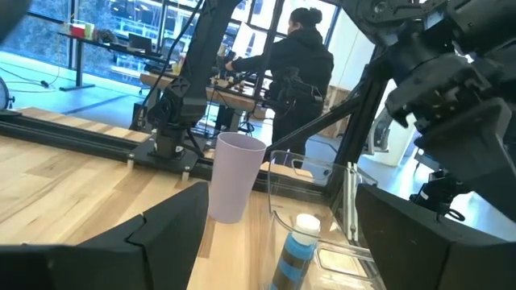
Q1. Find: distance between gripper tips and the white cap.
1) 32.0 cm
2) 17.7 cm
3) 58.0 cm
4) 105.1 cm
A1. 2) 17.7 cm

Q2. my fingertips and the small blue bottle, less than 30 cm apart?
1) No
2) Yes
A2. 2) Yes

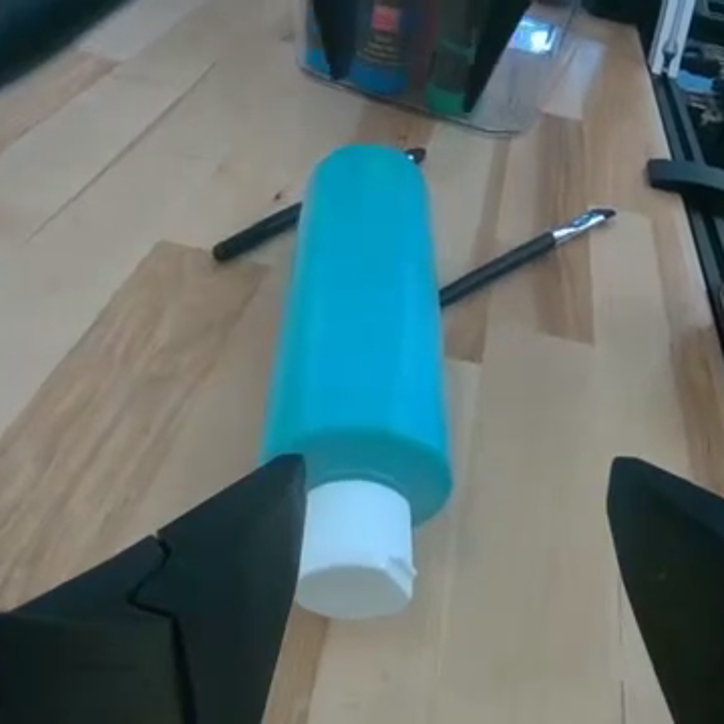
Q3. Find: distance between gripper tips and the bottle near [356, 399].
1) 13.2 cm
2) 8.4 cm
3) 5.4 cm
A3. 3) 5.4 cm

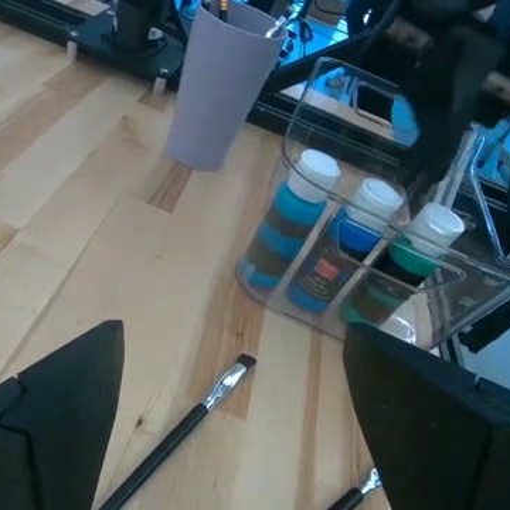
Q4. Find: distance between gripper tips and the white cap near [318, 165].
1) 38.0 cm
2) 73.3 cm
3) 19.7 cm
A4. 3) 19.7 cm

